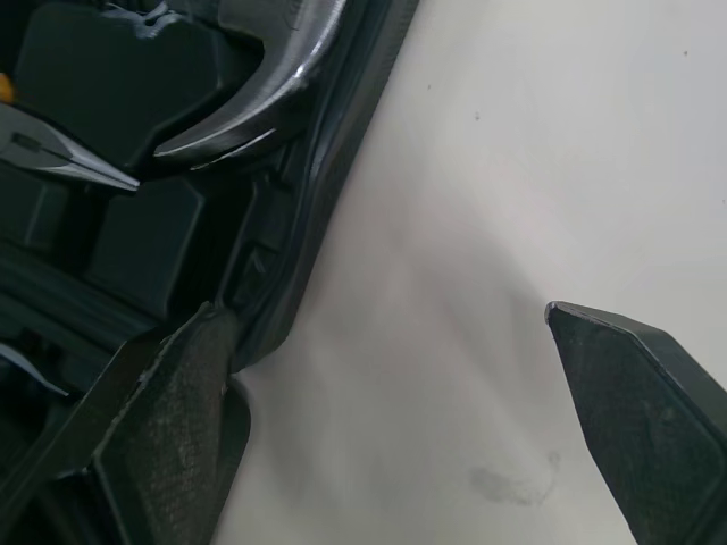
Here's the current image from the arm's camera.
**Question:** Please verify whether the lens is less than 8.8 cm from point (117,284). Answer yes or no.
**Answer:** No.

**Question:** Which is further off, point (356,360) or point (184,332)?
**Answer:** point (356,360)

**Question:** what depth is point (352,372) at
(in centimetres)
**Answer:** 14.0

**Question:** Work out how far point (117,284) is from point (356,360). (in centimetres)
**Answer:** 7.3

